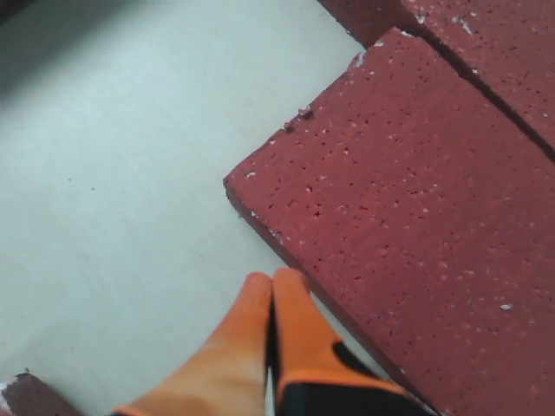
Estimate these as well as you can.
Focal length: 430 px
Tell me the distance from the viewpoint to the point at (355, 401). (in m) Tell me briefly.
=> Depth: 0.062 m.
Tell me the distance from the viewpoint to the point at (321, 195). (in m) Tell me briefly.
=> Depth: 0.188 m.
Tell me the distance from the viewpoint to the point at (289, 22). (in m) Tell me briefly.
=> Depth: 0.259 m.
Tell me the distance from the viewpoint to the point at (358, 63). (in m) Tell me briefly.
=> Depth: 0.203 m.
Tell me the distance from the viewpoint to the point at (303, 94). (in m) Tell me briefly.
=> Depth: 0.249 m.
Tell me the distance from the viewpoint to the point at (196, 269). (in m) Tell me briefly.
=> Depth: 0.223 m.
